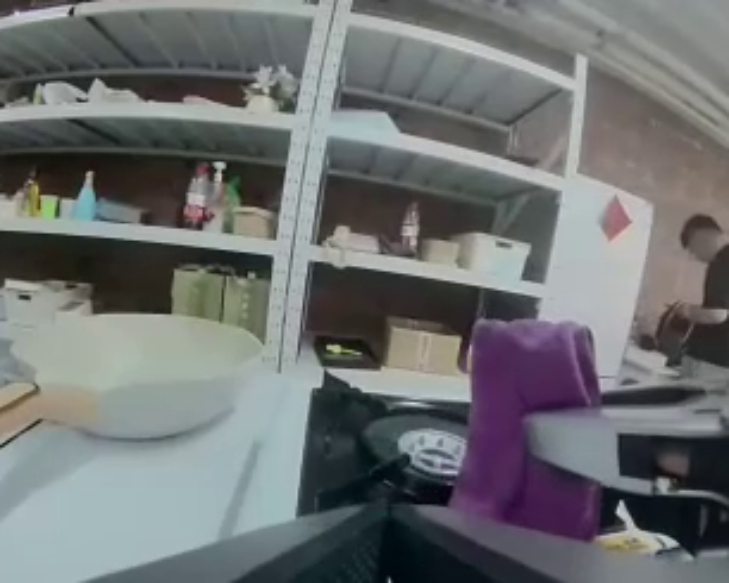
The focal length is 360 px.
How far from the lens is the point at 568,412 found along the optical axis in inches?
6.02

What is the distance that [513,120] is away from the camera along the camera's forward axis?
69.36 inches

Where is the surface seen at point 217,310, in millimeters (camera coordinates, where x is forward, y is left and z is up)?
(1213, 512, -60)

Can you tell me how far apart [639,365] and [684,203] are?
1.431m

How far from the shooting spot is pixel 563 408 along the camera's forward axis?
0.525 feet

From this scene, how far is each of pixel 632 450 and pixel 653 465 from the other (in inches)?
0.41

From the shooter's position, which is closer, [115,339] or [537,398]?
[537,398]

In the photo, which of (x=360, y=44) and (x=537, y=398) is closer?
(x=537, y=398)

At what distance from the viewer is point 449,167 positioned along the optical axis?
4.566 feet

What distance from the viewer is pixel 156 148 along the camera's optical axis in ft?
5.344

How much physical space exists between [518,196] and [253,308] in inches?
50.82

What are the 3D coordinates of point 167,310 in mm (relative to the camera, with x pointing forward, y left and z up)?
(1772, 1033, -84)

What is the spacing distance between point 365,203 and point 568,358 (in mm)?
1763

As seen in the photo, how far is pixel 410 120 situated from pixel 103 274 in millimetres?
1820

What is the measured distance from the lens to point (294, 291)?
3.990 ft

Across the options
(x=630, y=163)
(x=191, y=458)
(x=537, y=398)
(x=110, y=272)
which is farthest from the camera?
(x=630, y=163)

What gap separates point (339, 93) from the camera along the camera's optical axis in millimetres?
1737

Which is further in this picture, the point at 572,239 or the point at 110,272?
the point at 110,272

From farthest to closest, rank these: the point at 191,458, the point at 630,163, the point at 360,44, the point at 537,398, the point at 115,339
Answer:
the point at 630,163
the point at 360,44
the point at 115,339
the point at 191,458
the point at 537,398

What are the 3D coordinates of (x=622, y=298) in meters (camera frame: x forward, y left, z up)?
(1.435, -1.180, -0.008)

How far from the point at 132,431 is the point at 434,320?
1.745 m

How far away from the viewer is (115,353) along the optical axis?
492 mm

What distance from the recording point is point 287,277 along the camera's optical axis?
3.950 feet
